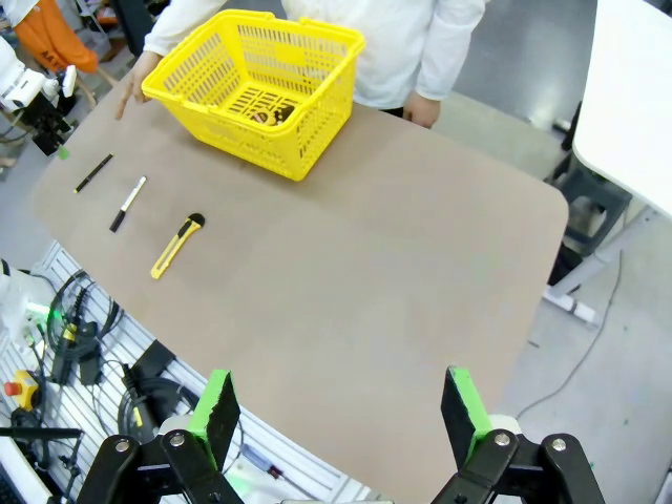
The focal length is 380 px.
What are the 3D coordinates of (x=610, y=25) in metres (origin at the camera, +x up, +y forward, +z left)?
(0.759, 0.825, -0.886)

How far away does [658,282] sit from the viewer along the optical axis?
138.3 cm

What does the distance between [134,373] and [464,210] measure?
73.7 centimetres

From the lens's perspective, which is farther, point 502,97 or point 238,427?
point 502,97

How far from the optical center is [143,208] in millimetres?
710

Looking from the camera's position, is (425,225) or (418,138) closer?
(425,225)

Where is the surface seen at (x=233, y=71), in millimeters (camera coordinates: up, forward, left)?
(416, 751, 227)

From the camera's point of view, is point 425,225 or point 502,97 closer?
point 425,225

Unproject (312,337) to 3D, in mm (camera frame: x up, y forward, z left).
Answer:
(-117, 573, 37)

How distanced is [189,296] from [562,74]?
7.998 feet

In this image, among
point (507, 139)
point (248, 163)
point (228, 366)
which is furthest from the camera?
point (507, 139)

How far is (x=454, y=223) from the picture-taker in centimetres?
61.5

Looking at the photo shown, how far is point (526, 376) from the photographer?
4.407 feet

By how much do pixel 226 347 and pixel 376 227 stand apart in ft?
1.03

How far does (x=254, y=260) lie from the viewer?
632 millimetres

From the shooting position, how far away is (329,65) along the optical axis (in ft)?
2.11

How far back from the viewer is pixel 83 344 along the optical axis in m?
0.74

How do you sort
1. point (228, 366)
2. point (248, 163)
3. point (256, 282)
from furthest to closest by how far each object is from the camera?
point (248, 163) → point (256, 282) → point (228, 366)

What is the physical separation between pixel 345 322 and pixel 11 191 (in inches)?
119.51

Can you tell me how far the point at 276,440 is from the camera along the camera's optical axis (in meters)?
0.65

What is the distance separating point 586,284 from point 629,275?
0.893ft

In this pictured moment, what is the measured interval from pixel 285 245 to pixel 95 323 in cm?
54.0

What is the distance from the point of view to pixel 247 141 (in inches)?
23.50
